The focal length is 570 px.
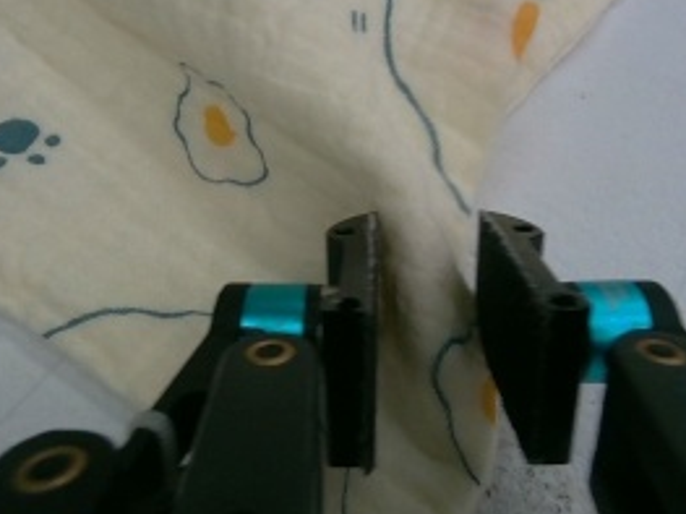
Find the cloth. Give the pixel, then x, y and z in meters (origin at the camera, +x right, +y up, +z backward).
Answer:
(142, 58), at (-0.047, 0.047, -0.135)

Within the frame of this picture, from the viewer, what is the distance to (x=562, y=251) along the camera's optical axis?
4.78 inches

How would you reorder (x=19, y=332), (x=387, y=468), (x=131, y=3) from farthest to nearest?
(x=131, y=3) > (x=19, y=332) > (x=387, y=468)

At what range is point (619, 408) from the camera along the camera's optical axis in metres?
0.063

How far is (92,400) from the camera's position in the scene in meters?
0.103

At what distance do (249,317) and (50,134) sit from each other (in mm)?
73

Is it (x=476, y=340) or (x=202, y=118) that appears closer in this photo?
(x=476, y=340)

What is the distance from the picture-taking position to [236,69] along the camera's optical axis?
0.125 m

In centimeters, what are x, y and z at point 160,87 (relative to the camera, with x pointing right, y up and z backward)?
(-4.1, 3.9, -12.9)

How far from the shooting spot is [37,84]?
128mm

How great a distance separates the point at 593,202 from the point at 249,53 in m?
0.085

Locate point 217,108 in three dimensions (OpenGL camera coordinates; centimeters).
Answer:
(-2.7, 3.3, -12.5)

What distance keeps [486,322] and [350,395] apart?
0.096 ft

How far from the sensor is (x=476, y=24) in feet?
0.433

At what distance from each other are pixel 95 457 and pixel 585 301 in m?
0.058

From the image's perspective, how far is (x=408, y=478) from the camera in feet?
0.283

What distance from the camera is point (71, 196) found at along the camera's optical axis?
0.109m

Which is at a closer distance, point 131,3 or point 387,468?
point 387,468
